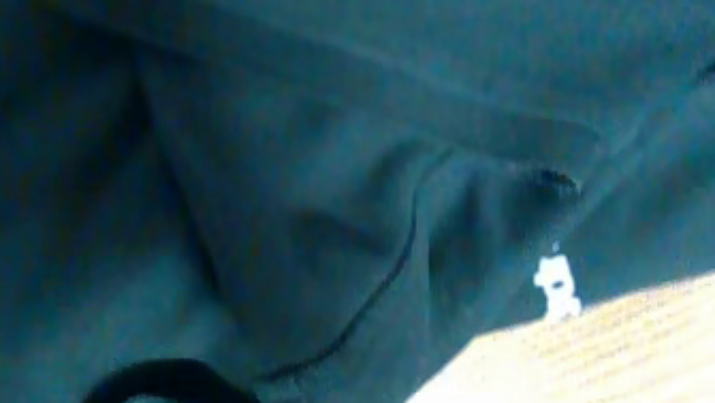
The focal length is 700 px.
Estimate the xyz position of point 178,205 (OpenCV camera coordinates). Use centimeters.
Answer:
(-4.7, 0.1, 17.7)

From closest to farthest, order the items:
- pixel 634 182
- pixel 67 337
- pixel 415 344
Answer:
pixel 67 337 < pixel 415 344 < pixel 634 182

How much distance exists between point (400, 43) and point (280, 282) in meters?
0.073

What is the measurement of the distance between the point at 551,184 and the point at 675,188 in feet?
0.165

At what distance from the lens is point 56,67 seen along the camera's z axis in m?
0.173

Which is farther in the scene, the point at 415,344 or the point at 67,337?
the point at 415,344

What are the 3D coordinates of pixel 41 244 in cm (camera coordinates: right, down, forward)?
(-8.0, 1.1, 16.6)

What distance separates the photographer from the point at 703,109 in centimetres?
23.7

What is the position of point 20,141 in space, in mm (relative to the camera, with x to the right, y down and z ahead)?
(-87, -16, 168)

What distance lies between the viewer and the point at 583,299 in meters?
0.217

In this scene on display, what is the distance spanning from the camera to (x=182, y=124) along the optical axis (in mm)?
177

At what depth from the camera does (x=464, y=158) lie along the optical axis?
20.1 cm

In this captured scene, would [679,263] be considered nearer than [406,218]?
No

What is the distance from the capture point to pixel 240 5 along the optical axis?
0.596 feet

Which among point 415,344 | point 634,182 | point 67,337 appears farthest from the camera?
point 634,182

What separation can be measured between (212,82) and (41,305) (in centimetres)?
7.2

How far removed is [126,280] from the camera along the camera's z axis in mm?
170

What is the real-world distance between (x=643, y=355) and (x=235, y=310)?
13.7 centimetres

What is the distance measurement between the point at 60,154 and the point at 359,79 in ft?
0.267

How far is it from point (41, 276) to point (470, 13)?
0.135m

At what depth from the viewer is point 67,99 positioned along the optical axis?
0.566 feet

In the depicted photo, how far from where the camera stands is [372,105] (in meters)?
0.191

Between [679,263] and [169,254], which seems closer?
[169,254]
